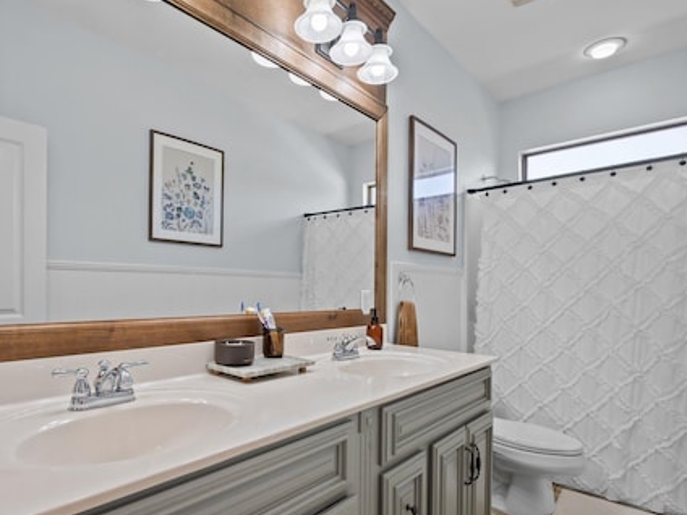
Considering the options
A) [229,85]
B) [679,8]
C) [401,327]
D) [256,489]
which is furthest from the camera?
[679,8]

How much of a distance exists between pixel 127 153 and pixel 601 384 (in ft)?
8.16

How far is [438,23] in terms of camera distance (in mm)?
2499

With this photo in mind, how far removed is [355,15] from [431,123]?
0.83 meters

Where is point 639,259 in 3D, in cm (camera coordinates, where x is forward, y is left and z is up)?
(238, -145, -3)

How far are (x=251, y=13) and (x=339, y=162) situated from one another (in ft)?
2.06

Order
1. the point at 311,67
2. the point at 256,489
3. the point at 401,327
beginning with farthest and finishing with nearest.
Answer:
the point at 401,327 > the point at 311,67 > the point at 256,489

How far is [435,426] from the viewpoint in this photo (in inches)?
52.4

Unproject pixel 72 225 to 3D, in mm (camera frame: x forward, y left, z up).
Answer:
(951, 653, 76)

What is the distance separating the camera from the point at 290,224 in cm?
157

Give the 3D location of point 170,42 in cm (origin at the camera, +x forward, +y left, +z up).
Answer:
(122, 50, 61)

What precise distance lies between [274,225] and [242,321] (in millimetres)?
363

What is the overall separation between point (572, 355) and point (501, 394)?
44cm

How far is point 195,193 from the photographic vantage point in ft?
4.08

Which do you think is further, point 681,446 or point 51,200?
point 681,446

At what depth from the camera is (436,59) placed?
8.65 feet

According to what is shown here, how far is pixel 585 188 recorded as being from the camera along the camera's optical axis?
2.54m

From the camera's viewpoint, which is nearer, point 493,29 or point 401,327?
point 401,327

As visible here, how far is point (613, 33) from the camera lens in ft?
8.84

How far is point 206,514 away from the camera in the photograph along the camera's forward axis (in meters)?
0.64

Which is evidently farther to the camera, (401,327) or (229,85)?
(401,327)

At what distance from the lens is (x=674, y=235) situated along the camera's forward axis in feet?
7.60

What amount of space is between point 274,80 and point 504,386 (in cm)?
213
